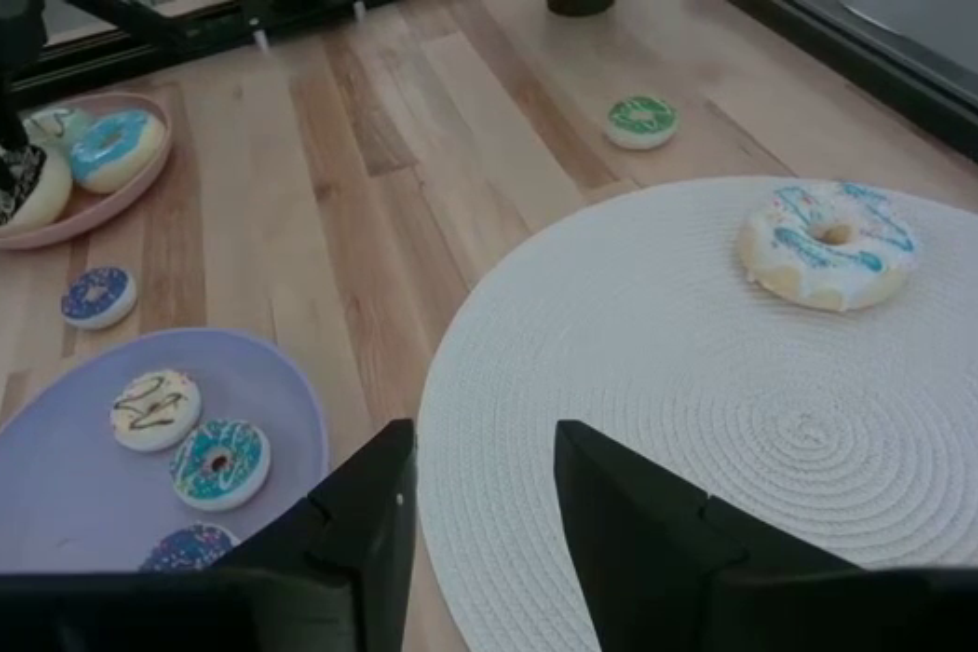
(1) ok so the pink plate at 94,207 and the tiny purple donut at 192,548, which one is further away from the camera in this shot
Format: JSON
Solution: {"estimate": "pink plate"}
